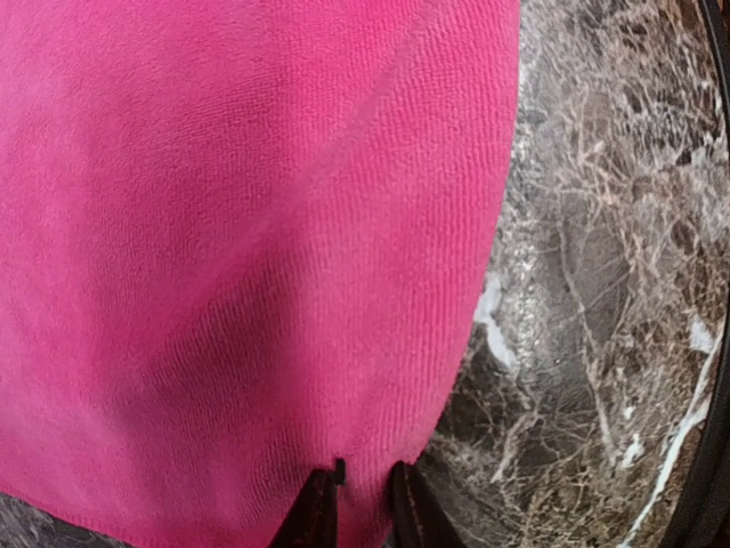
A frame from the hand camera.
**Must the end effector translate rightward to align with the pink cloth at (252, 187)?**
No

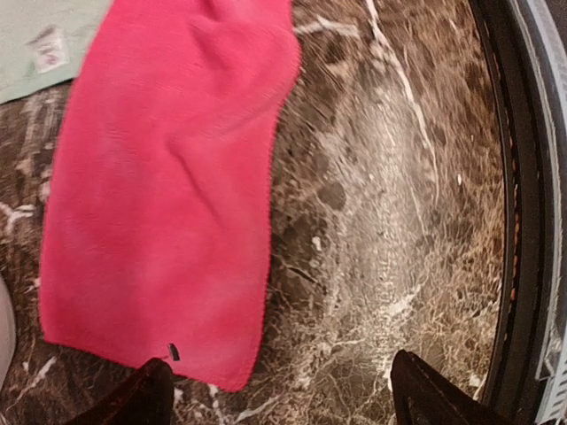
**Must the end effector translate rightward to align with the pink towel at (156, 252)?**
No

